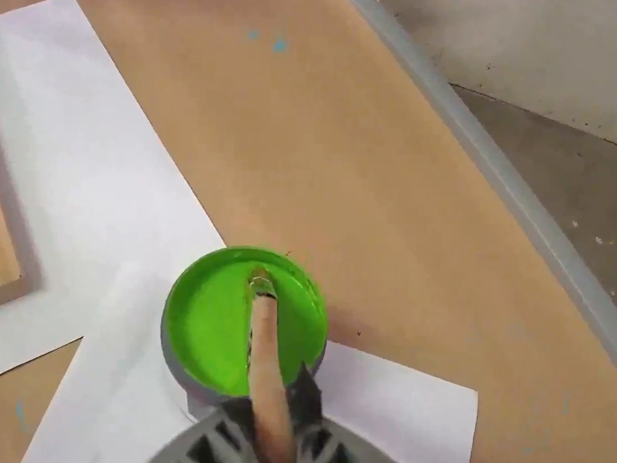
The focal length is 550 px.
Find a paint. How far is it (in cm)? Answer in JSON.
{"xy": [214, 337], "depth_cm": 22.5}
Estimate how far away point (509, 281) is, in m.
0.34
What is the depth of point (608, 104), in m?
1.44
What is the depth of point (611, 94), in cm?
141.4
